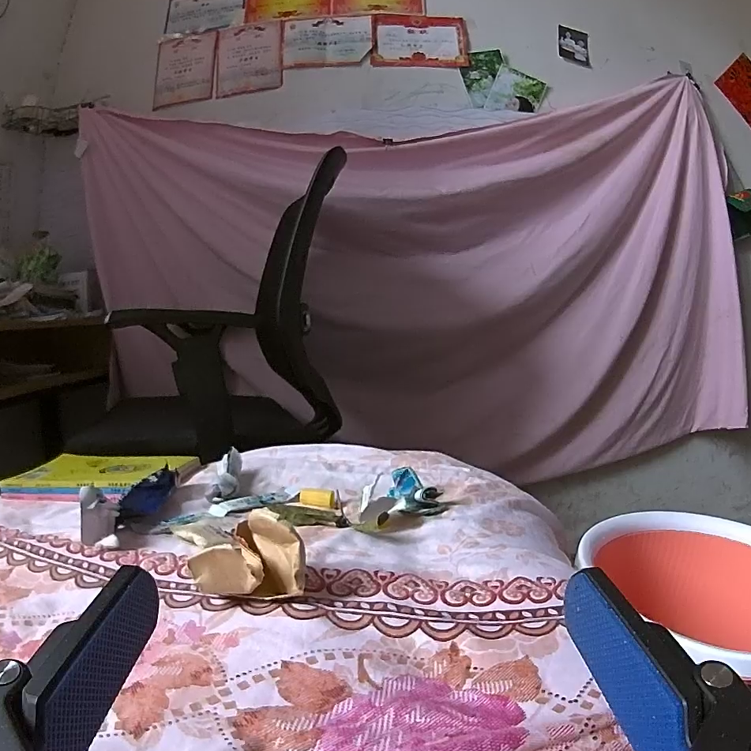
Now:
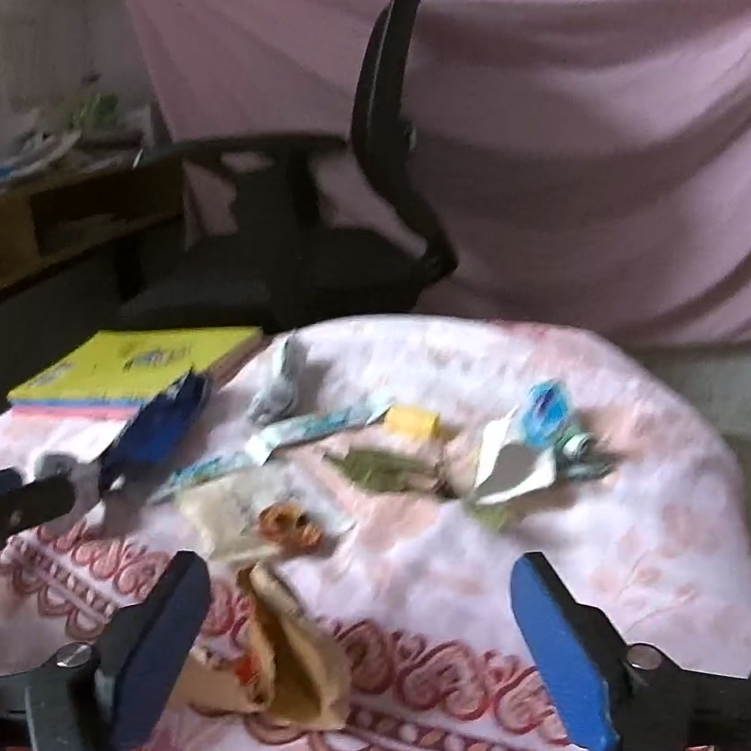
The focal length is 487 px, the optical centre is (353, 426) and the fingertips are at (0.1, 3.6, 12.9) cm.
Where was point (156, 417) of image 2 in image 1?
[143, 492]
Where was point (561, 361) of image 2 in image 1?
[413, 462]
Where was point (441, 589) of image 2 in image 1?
[345, 555]
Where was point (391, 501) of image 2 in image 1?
[308, 528]
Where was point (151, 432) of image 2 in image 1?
[142, 499]
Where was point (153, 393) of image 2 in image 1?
[136, 481]
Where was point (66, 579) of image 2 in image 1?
[97, 568]
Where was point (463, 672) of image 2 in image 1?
[363, 579]
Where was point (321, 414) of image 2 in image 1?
[256, 496]
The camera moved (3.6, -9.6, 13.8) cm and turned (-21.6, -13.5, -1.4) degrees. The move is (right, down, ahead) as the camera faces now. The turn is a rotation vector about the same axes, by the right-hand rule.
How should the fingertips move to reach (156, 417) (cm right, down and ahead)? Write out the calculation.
In image 1: (143, 492)
Lens distortion: significant, but it mostly cancels in the depth
Corrected for the turn = (143, 492) rotated by (21.6, 13.5, 1.4) degrees = (268, 303)
Parallax in y = 303 - 417 = -114 px
Pixels from centre = 303 - 426 = -123 px
Depth = (focal length · move down - pixels from centre · move ahead) / parallax = (487 · (-9.6) - (-123) · 13.8) / (-114) = (-4675.2 - (-1697.4)) / (-114) = -2977.8 / (-114) = 26.1 cm
Right of the camera ≈ -11.2 cm
Down from the camera ≈ -0.5 cm
Offset = (right, down, depth) - fingertips = (-11.2, -0.5, 26.1) - (0.1, 3.6, 12.9) = (-11.3, -4.1, 13.2) cm
Between the fingers? no
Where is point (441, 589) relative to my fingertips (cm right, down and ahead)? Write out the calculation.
In image 1: (345, 555)
Lens distortion: small
Corrected for the turn = (345, 555) rotated by (21.6, 13.5, 1.4) degrees = (461, 369)
Parallax in y = 369 - 589 = -220 px
Pixels from centre = 369 - 426 = -57 px
Depth = (focal length · move down - pixels from centre · move ahead) / parallax = (487 · (-9.6) - (-57) · 13.8) / (-220) = (-4675.2 - (-786.6)) / (-220) = -3888.6 / (-220) = 17.7 cm
Right of the camera ≈ 3.4 cm
Down from the camera ≈ 6.2 cm
Offset = (right, down, depth) - fingertips = (3.4, 6.2, 17.7) - (0.1, 3.6, 12.9) = (3.3, 2.6, 4.8) cm
Between the fingers? no
